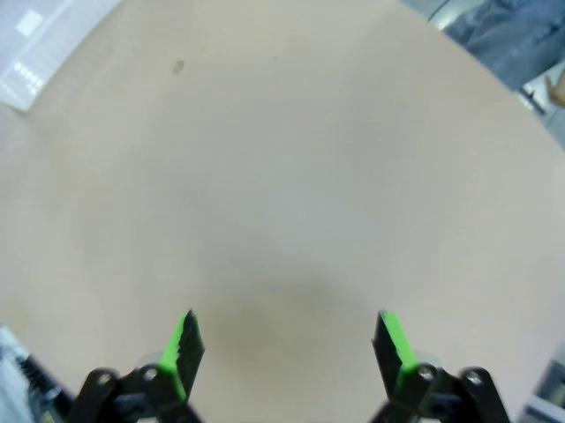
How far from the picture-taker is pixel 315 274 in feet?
0.926

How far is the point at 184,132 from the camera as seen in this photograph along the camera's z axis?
0.280 meters

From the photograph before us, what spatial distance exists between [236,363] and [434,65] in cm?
37.6

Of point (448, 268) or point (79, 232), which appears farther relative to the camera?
point (448, 268)

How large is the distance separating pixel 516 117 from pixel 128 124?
444mm

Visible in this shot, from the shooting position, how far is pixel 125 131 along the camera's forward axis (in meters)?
0.275

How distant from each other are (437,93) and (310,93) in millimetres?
143

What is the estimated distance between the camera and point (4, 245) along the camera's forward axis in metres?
0.259

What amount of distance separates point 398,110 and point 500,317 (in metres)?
0.257

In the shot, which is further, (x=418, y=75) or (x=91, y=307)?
(x=418, y=75)

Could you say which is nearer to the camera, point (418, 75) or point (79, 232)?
point (79, 232)

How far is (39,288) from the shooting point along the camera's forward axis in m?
0.261

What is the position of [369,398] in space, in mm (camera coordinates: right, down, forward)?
(86, 175, 280)

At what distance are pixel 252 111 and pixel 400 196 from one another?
160 mm

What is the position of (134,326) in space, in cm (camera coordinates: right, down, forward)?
(-13.8, 9.6, 26.8)

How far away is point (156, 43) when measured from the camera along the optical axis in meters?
0.282

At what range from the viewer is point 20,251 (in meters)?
0.260

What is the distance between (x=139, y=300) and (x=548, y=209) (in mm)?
479

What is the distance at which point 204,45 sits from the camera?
28.6 centimetres

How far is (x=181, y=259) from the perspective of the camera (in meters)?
0.274

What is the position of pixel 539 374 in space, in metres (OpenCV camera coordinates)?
(0.347, 0.204, 0.298)
